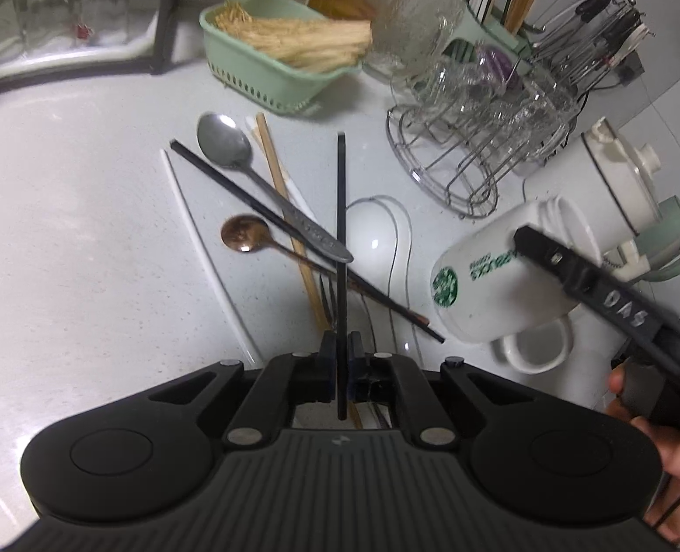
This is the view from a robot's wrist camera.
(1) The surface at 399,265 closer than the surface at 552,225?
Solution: No
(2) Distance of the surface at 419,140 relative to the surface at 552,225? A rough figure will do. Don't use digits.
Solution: Twenty-two centimetres
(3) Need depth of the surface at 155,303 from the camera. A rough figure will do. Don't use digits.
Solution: Seventeen centimetres
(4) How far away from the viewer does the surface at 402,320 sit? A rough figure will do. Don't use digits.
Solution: Twenty-four centimetres
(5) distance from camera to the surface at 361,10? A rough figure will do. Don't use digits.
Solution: Twenty-seven centimetres
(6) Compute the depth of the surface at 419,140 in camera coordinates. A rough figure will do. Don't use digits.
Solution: Thirty-five centimetres
